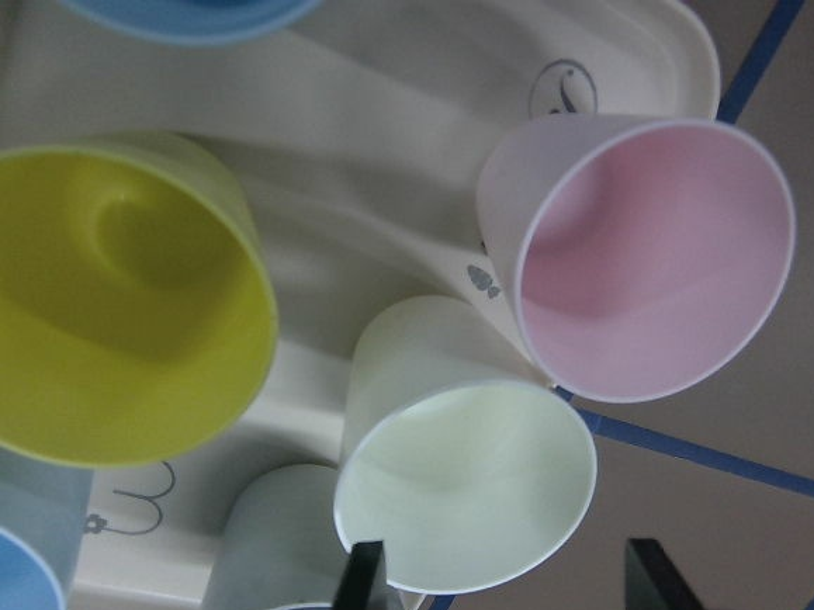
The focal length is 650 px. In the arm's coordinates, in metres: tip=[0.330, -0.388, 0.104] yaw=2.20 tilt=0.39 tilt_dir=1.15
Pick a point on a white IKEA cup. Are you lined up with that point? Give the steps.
White IKEA cup: pixel (508, 505)
Spot straight below the gripper: (438, 394)
Offset right in the picture ≈ 0.017 m
Offset up in the picture ≈ -0.026 m
Picture right, in the arm's axes = (cos(yaw), sin(yaw)) = (cos(2.20), sin(2.20)) = (-0.589, 0.808)
Picture up, in the arm's axes = (-sin(yaw), cos(yaw)) = (-0.808, -0.589)
Move = offset right × picture right + offset up × picture up = 0.017 × (-0.589, 0.808) + (-0.026) × (-0.808, -0.589) = (0.011, 0.029) m
Goal = tip + move = (0.330, -0.388) + (0.011, 0.029) = (0.341, -0.359) m
Distance to move = √(0.011² + 0.029²) = 0.031 m
Lined up (within 0.02 m)? 0.031 ≥ 0.02, so no
